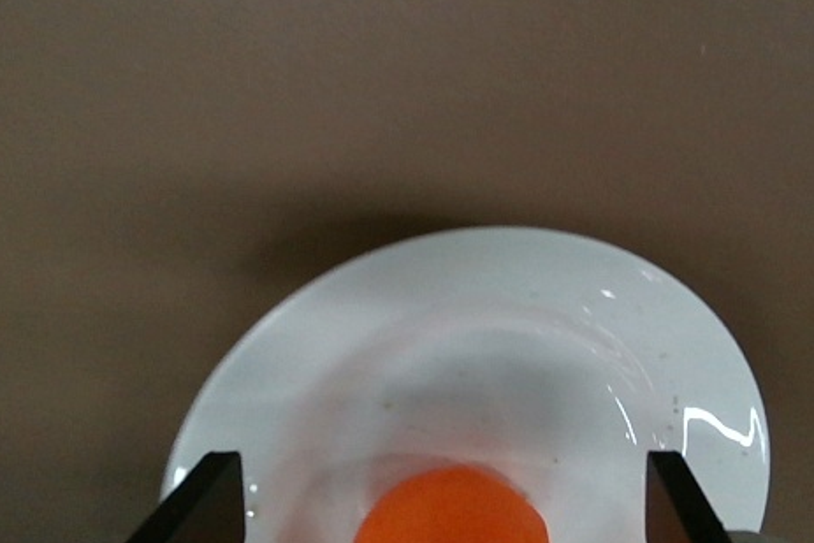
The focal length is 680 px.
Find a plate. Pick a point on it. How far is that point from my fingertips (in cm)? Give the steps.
Where the fingertips would meet: pixel (446, 465), depth ≈ 16.4 cm
Plate: pixel (540, 357), depth ≈ 26.7 cm
Ahead = object depth - fingertip depth = 26.7 - 16.4 = 10.3 cm
Right of the fingertips ≈ 3.0 cm
Down from the fingertips ≈ -0.4 cm
Straight-line distance = √(ahead² + right² + down²) = √(10.3² + 3.0² + (-0.4)²) = 10.7 cm
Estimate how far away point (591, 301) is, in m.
0.252
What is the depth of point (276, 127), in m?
0.233
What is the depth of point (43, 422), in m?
0.241
